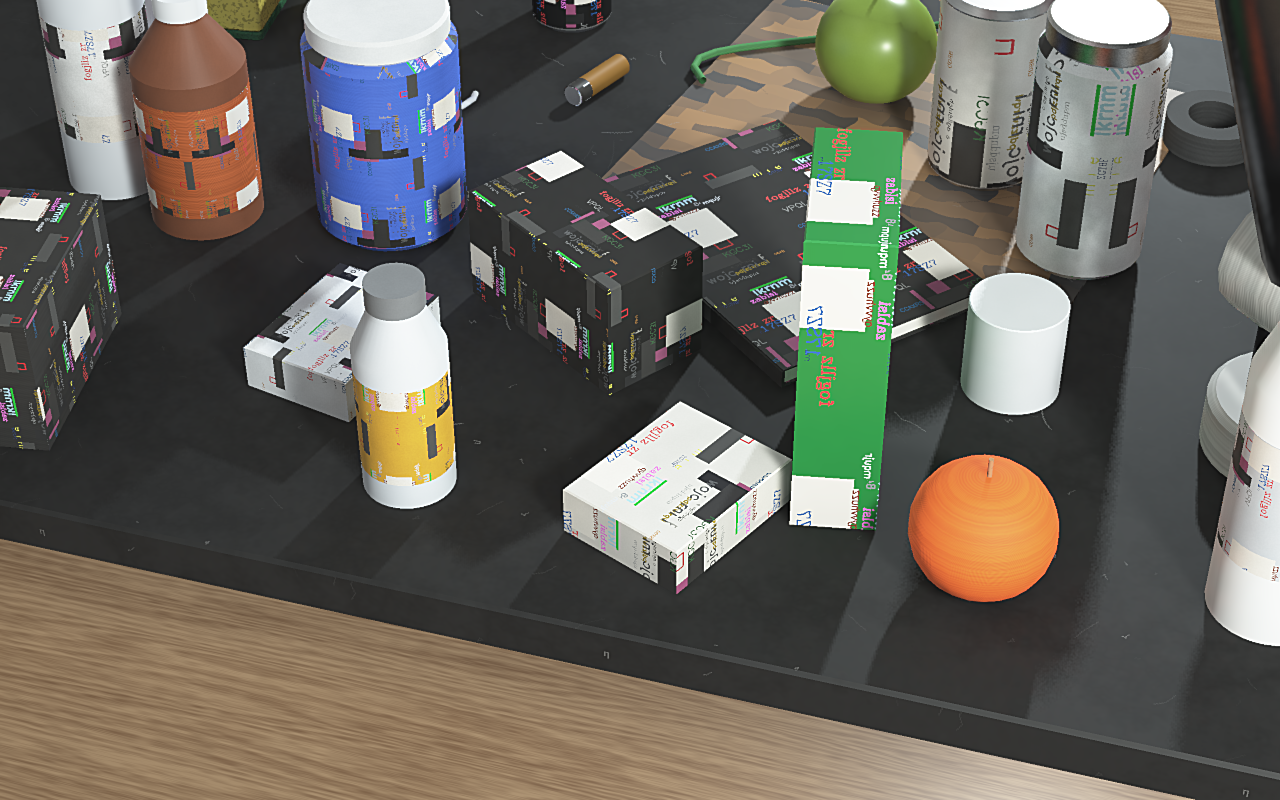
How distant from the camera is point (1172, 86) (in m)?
1.49

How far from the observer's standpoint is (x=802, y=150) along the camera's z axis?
1.41m

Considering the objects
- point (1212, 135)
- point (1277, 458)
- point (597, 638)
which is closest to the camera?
point (1277, 458)

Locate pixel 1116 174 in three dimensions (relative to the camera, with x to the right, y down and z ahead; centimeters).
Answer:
(26.1, -12.3, 127.4)

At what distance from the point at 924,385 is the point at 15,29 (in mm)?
688

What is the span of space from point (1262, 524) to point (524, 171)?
45.6cm

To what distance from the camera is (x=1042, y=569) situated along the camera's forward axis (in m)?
1.10

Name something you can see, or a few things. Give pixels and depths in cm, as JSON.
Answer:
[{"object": "bottle", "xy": [196, 124], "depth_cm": 131.3}, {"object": "battery", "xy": [596, 79], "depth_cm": 147.9}]

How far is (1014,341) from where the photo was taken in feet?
3.94

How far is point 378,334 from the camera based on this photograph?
1118mm

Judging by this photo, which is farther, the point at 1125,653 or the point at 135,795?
the point at 135,795

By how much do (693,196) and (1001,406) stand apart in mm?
247

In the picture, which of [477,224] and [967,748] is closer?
[967,748]

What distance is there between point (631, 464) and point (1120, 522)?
0.25 metres

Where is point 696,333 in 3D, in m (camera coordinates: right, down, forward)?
(0.031, -0.036, 1.268)

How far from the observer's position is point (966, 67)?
134.6 centimetres

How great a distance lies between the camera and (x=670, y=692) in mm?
1967

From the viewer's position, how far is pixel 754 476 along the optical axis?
3.775ft
